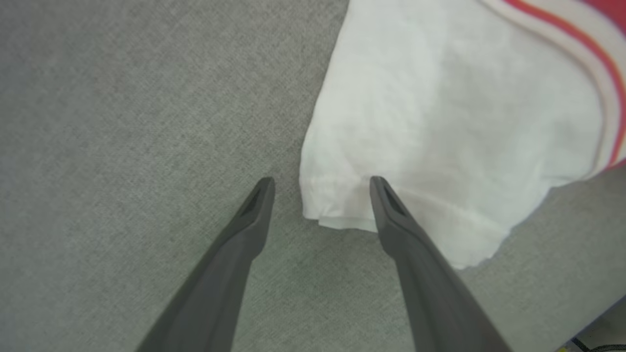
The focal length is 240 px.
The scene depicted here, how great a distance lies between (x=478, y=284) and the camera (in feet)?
0.416

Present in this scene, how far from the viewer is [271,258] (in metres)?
0.119

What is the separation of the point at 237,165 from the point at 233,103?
0.092 feet

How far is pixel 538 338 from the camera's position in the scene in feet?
0.468

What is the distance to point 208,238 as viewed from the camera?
117 millimetres

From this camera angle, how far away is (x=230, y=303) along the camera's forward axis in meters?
0.065

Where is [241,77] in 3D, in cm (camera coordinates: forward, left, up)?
(10.4, 3.1, 4.0)

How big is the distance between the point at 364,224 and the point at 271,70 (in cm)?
8.2

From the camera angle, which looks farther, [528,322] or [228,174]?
[528,322]

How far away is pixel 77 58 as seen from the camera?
0.343 feet

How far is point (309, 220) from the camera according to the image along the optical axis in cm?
11.5

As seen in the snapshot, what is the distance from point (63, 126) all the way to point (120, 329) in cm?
11.3

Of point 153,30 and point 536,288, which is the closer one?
point 153,30

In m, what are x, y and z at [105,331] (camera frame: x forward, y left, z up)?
(0.129, 0.118, -0.093)

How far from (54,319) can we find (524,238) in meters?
0.268

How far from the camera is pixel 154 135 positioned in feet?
0.356

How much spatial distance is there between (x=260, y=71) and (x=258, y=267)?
9.3cm

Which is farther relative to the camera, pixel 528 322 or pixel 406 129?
pixel 528 322

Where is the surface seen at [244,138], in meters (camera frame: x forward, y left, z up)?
(0.108, 0.031, 0.014)

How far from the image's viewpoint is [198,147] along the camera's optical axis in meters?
0.109

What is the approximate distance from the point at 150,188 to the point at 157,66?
0.056 m
